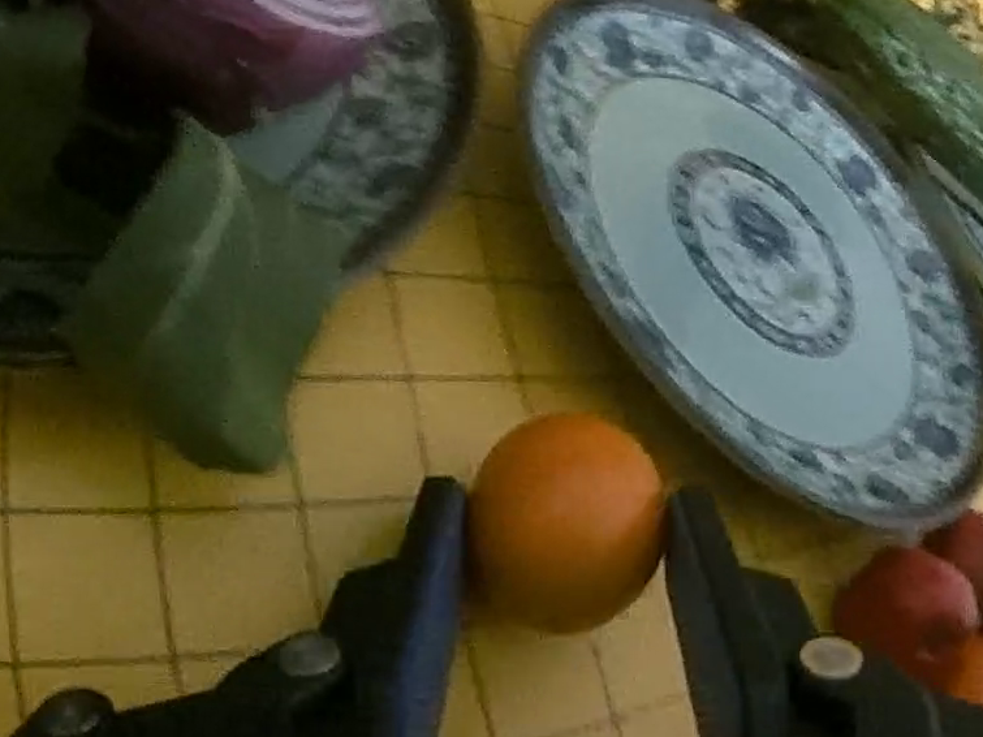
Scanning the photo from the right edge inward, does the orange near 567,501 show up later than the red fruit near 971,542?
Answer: Yes
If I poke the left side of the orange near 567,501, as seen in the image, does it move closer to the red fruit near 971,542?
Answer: Yes
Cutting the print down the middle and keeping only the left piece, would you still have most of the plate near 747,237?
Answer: No
